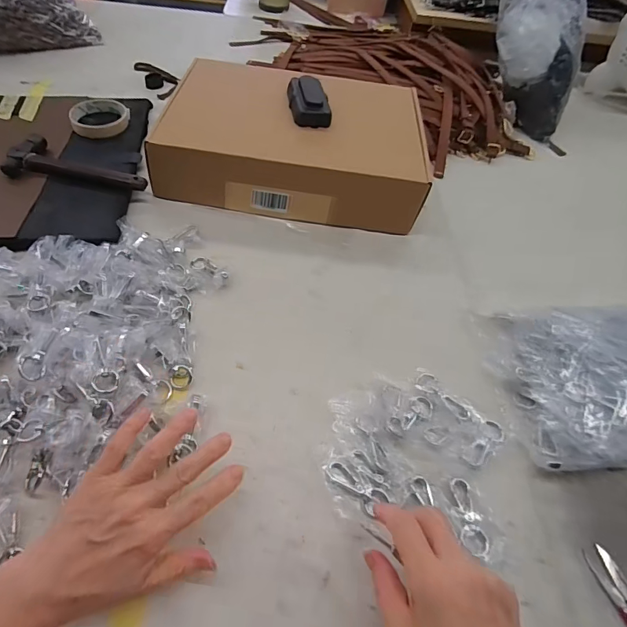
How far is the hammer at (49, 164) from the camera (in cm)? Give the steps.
Opposite edges: (0, 164), (146, 179)
Physical size across the view: about 20.2 cm
Apparent size = sqrt((146 - 0)^2 + (179 - 164)^2) = 147 px
Focal length: about 410 px
Depth = focal length * physical size / apparent size = 410 * 20.2 / 147 = 56.3 cm
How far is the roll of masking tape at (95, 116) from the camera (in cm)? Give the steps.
Opposite edges: (68, 118), (130, 118)
Physical size across the view: about 9.8 cm
Apparent size = 130 - 68 = 62 px
Depth = focal length * physical size / apparent size = 410 * 9.8 / 62 = 64.8 cm
